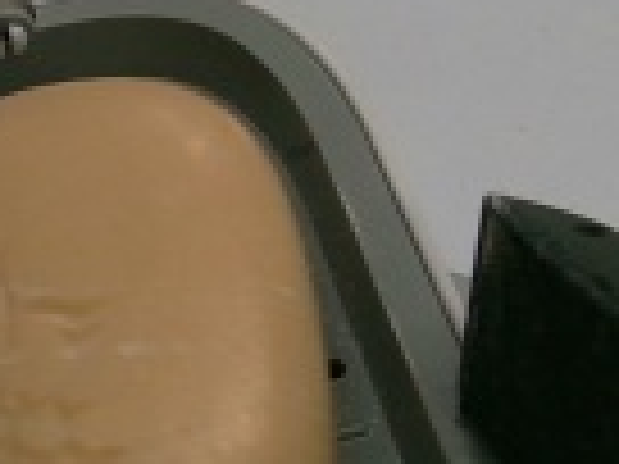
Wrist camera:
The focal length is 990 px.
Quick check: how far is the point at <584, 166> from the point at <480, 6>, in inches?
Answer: Roughly 2 inches
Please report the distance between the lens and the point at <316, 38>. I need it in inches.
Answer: Roughly 9 inches
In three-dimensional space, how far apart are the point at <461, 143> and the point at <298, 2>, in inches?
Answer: Roughly 2 inches
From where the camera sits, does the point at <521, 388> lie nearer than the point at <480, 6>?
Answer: Yes
